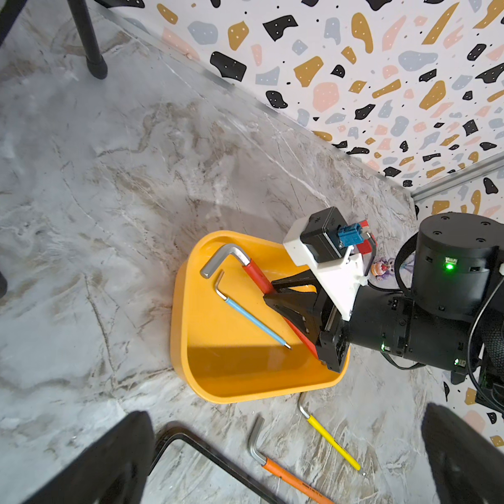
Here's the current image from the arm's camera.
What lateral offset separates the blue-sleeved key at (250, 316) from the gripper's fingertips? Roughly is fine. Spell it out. Left forty-eight millimetres
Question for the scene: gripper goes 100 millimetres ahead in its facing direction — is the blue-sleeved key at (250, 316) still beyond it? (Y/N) Y
